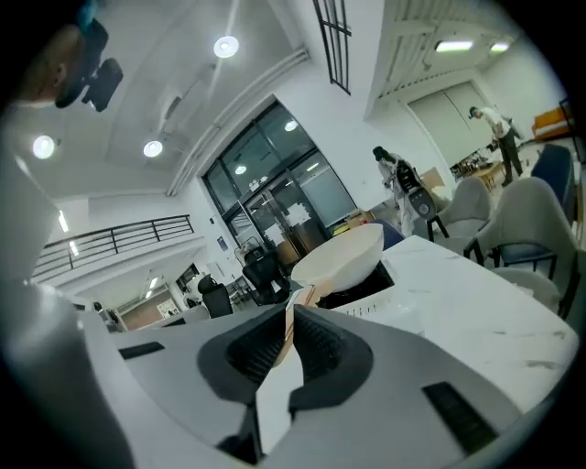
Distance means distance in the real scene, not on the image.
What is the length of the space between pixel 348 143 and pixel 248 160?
2.67 m

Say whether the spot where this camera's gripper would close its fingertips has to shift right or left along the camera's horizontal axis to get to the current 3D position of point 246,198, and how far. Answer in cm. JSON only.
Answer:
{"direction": "left", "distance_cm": 122.6}

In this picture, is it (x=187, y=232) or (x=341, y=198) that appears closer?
(x=341, y=198)

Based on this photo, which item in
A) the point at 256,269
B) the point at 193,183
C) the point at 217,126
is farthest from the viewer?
the point at 193,183

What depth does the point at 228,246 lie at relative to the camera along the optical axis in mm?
4024

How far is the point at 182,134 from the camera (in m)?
2.94

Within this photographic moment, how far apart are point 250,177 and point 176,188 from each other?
289.0 centimetres

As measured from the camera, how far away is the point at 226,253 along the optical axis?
13.491 feet

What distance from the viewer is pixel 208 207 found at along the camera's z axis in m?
3.98

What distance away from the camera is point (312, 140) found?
8.756 ft

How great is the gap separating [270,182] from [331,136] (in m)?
1.84

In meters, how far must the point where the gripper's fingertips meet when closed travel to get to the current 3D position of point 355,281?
0.26

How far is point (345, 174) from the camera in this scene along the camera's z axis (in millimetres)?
2595

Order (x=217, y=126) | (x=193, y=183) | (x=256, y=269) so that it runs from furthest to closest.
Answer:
1. (x=193, y=183)
2. (x=217, y=126)
3. (x=256, y=269)

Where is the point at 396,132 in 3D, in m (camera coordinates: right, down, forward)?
(2.176, -2.136, 2.003)

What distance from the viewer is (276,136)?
3.17 m

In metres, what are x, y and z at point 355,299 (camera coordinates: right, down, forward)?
(0.172, 0.166, 0.326)

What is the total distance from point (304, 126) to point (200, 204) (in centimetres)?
388.1

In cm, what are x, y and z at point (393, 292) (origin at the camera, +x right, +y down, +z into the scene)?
(23.5, 12.7, 26.1)

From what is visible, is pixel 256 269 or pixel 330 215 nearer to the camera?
pixel 256 269

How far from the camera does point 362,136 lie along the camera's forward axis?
2.28 metres

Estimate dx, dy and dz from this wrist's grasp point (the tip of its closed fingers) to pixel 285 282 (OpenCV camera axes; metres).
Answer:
(-0.062, 0.576, 1.743)

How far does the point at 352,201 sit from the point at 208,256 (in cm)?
475.6

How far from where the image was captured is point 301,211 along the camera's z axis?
3384 millimetres

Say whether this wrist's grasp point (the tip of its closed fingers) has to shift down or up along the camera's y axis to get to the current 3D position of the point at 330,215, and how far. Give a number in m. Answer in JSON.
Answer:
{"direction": "up", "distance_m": 0.555}

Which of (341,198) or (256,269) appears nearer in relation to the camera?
(256,269)

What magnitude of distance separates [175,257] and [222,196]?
250.0cm
